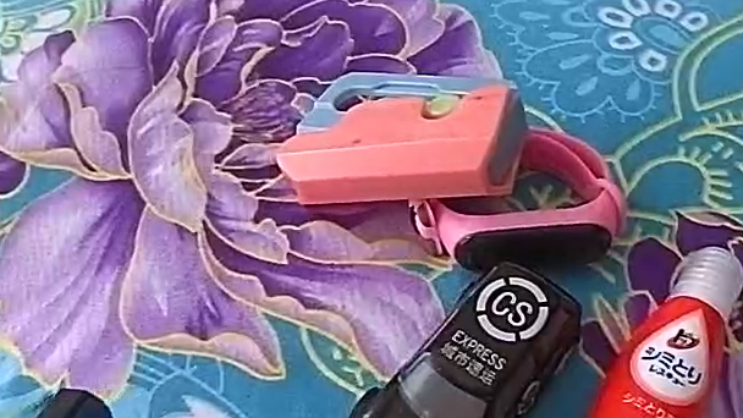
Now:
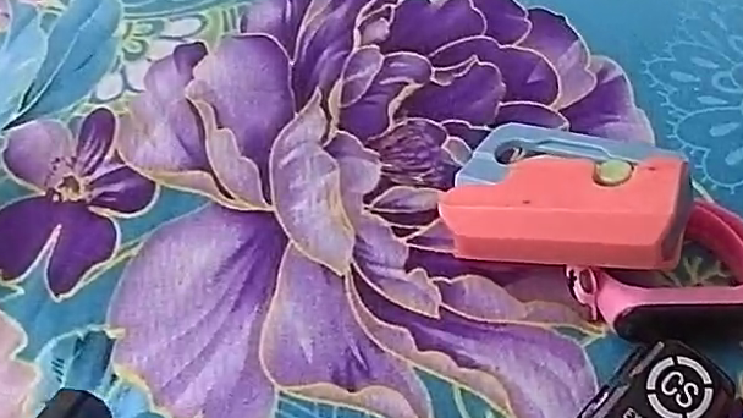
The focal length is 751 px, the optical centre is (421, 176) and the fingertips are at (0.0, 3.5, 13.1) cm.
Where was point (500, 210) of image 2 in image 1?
[332, 152]
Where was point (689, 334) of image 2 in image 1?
[531, 258]
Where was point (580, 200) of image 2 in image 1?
[407, 134]
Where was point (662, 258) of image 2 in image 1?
[492, 183]
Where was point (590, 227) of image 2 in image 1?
[418, 159]
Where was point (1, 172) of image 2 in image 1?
out of view
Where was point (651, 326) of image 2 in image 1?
[490, 253]
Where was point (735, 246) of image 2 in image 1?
[577, 170]
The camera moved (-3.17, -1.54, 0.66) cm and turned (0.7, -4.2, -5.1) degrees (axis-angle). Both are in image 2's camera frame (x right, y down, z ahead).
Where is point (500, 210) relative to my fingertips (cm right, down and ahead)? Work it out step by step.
In image 1: (332, 152)
Lens distortion: small
Without the rotation = (332, 152) rotated by (-0.7, 4.2, 5.1) degrees = (389, 156)
Disparity in x = 389 - 500 = -111 px
Pixels from centre = 389 - 421 = -32 px
Depth = (focal length * move right - pixels from centre * move ahead) / disparity = (751 * (-3.17) - (-32) * 0.66) / (-111) = (-2380.67 - (-21.12)) / (-111) = -2359.55 / (-111) = 21.3 cm
Right of the camera = (x - centre x) * depth / focal length = (500 - 421) * 21.3 / 751 = 2.2 cm
Down from the camera = (y - centre y) * depth / focal length = (210 - 176) * 21.3 / 751 = 1.0 cm
Offset = (right, down, depth) - fingertips = (2.2, 1.0, 21.3) - (0.0, 3.5, 13.1) = (2.2, -2.5, 8.2) cm
Would the fingertips close on that exact spot? no
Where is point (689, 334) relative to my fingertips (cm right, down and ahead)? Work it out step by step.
In image 1: (531, 258)
Lens distortion: too large to triangulate
Depth by eye: about 20.3 cm
Right of the camera: about 7.7 cm
Down from the camera: about 4.5 cm
Offset = (right, down, depth) - fingertips = (7.7, 4.5, 20.3) - (0.0, 3.5, 13.1) = (7.7, 1.0, 7.2) cm
Would the fingertips close on that exact spot? no
